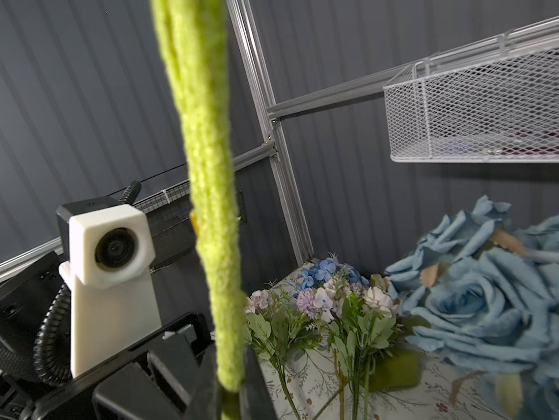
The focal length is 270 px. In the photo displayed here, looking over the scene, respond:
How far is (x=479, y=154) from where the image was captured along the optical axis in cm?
37.5

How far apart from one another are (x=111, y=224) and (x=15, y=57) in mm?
634

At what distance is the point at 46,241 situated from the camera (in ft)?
1.710

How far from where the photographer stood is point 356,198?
0.725m

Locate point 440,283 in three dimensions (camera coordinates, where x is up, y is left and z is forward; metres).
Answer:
(-0.043, -0.098, 0.191)

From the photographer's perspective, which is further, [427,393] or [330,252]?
[330,252]

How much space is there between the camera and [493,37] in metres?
0.400

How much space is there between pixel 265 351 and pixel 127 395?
0.516m

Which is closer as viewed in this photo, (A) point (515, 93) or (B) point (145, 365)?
(B) point (145, 365)

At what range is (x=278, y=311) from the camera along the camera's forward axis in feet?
1.977

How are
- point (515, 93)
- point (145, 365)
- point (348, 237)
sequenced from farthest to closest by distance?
point (348, 237), point (515, 93), point (145, 365)

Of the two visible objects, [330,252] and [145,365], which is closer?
[145,365]

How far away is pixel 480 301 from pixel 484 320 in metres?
0.013

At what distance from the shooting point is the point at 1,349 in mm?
146

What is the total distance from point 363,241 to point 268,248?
11.49 inches

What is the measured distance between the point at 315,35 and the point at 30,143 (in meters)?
0.647

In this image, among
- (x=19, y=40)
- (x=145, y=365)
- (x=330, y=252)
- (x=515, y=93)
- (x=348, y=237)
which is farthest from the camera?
(x=330, y=252)

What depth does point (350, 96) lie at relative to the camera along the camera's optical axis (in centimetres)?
58.2

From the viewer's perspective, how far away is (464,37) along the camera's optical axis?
43.7 cm

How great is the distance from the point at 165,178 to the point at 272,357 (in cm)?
46.4

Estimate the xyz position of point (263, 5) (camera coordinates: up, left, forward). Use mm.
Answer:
(480, 45, 674)

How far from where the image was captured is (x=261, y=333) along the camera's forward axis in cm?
57.9

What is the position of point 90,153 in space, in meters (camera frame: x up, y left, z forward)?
(0.121, 0.432, 0.553)
